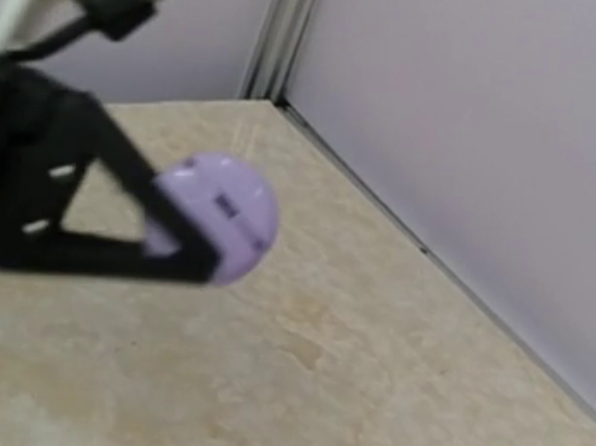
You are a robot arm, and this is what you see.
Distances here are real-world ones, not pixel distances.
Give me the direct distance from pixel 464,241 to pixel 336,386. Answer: 0.257 m.
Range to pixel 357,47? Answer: 0.881 m.
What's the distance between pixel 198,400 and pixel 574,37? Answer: 0.413 m.
